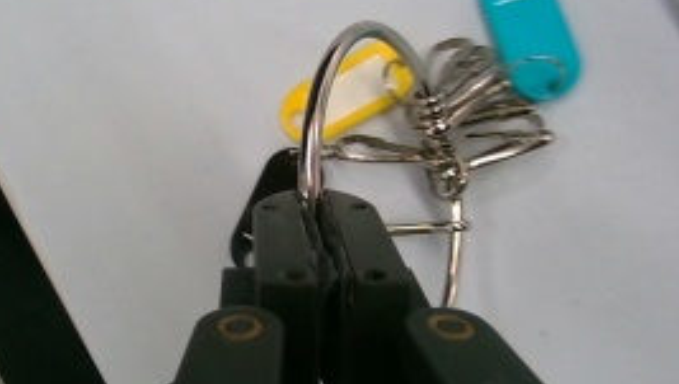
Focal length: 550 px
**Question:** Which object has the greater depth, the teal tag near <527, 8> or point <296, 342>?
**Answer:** The teal tag near <527, 8>, by depth.

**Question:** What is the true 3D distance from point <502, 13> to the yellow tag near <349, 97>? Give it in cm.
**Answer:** Straight line: 5.5 cm.

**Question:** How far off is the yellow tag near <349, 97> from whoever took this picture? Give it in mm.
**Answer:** It's roughly 196 mm from the lens.

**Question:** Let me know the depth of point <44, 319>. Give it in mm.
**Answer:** 285 mm, roughly.

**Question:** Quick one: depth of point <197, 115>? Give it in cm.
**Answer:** Roughly 20.2 cm.

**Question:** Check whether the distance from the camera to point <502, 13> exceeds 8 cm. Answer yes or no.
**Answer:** yes

